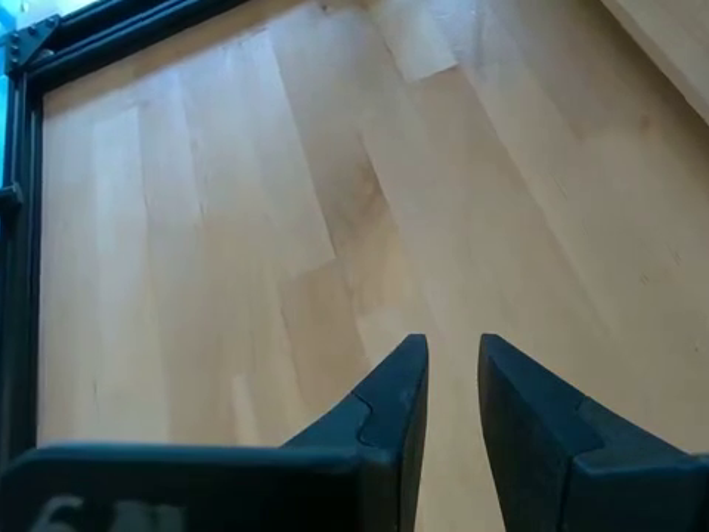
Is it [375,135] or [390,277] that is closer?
[390,277]

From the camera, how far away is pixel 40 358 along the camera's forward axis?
38.7 cm

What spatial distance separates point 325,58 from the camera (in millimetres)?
429

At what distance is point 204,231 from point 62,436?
17.3cm

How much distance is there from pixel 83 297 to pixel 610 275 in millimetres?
388

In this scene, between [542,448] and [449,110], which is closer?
[542,448]

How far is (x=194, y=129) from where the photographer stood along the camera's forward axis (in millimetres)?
441

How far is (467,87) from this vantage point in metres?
0.37

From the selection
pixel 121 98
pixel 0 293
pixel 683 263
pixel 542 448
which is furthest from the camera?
pixel 121 98

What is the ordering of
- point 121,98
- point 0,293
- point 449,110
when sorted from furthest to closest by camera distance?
1. point 121,98
2. point 0,293
3. point 449,110

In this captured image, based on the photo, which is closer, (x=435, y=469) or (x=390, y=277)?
(x=435, y=469)

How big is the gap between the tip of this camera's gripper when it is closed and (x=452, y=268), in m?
0.21

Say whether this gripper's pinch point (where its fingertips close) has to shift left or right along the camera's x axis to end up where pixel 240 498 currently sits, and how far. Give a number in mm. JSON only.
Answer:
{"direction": "left", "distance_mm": 31}

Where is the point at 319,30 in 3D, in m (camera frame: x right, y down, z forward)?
(-0.031, -0.217, 0.446)

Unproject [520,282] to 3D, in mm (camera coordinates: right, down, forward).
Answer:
(105, 11, 292)

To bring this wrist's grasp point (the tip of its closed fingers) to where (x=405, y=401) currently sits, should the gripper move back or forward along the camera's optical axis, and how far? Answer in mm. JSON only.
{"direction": "back", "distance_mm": 37}

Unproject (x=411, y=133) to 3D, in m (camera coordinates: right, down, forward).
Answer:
(0.044, -0.102, 0.366)

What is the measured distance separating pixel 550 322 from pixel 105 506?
0.902ft

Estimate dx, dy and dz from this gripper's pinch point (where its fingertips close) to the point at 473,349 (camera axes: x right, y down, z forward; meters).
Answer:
(0.051, 0.031, 0.178)

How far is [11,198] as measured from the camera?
43.3cm

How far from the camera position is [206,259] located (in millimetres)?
377

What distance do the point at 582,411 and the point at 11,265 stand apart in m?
0.47

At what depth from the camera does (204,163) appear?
0.42m

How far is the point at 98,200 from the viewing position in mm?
440

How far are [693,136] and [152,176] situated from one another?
1.378ft

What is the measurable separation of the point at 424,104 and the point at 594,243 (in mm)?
172

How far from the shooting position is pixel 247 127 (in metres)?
0.42
